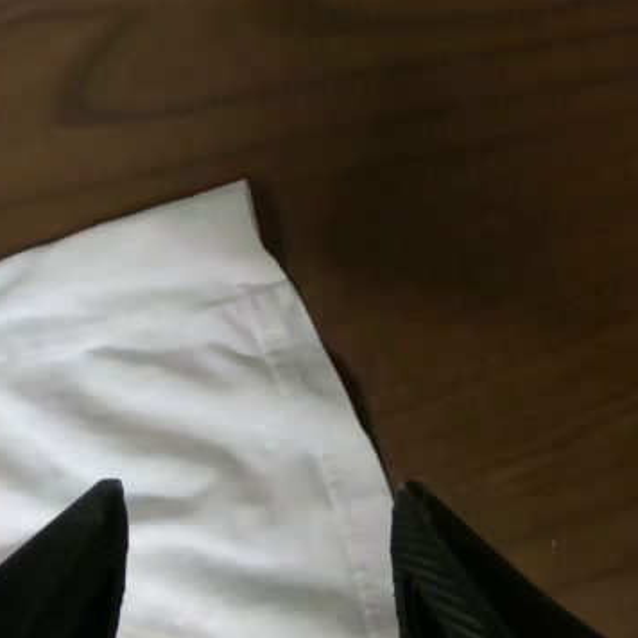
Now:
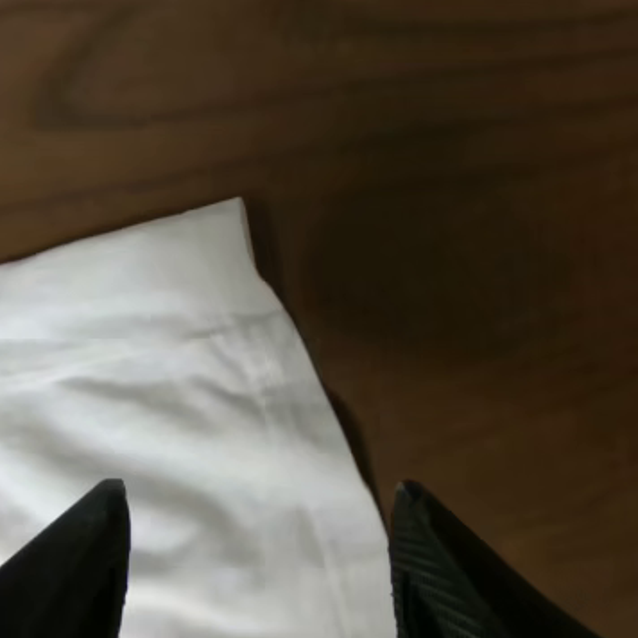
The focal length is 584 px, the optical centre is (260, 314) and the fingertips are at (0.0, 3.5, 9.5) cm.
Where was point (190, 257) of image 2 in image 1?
[202, 235]
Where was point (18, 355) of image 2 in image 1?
[51, 329]
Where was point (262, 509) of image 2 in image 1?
[274, 457]
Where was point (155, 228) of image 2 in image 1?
[170, 210]
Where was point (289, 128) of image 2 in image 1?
[287, 115]
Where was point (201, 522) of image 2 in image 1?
[219, 469]
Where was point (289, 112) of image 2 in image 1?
[287, 101]
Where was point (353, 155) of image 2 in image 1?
[346, 138]
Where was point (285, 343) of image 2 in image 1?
[290, 309]
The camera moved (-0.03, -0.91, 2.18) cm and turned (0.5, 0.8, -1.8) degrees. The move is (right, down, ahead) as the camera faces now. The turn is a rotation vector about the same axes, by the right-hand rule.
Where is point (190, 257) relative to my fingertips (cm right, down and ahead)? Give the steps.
Same point in image 1: (202, 235)
Lens distortion: small
Without the rotation = (202, 235) rotated by (-0.5, -0.8, 1.8) degrees = (196, 238)
Disparity in y = 238 − 257 = -19 px
Pixels from centre = 238 − 314 = -76 px
Depth = (focal length × move down − pixels from centre × move ahead) ÷ disparity = (584 × (-0.91) − (-76) × 2.18) ÷ (-19) = (-531.44 − (-165.68)) ÷ (-19) = -365.76 ÷ (-19) = 19.3 cm
Right of the camera = (x − centre x) × depth ÷ focal length = (190 − 260) × 19.3 ÷ 584 = -2.3 cm
Down from the camera = (y − centre y) × depth ÷ focal length = (257 − 314) × 19.3 ÷ 584 = -1.9 cm
Offset = (right, down, depth) − fingertips = (-2.3, -1.9, 19.3) − (0.0, 3.5, 9.5) = (-2.3, -5.4, 9.8) cm
Would closing now pinch that exact spot? no
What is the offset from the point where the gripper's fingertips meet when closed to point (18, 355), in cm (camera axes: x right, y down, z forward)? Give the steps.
Same point in image 1: (51, 329)
Lens distortion: small
Without the rotation = (51, 329) rotated by (-0.5, -0.8, 1.8) degrees = (41, 327)
Disparity in y = 327 − 355 = -28 px
Pixels from centre = 327 − 314 = 13 px
Depth = (focal length × move down − pixels from centre × move ahead) ÷ disparity = (584 × (-0.91) − 13 × 2.18) ÷ (-28) = (-531.44 − 28.34) ÷ (-28) = -559.78 ÷ (-28) = 20.0 cm
Right of the camera = (x − centre x) × depth ÷ focal length = (18 − 260) × 20.0 ÷ 584 = -8.3 cm
Down from the camera = (y − centre y) × depth ÷ focal length = (355 − 314) × 20.0 ÷ 584 = 1.4 cm
Offset = (right, down, depth) − fingertips = (-8.3, 1.4, 20.0) − (0.0, 3.5, 9.5) = (-8.3, -2.1, 10.5) cm
Would closing now pinch that exact spot? no
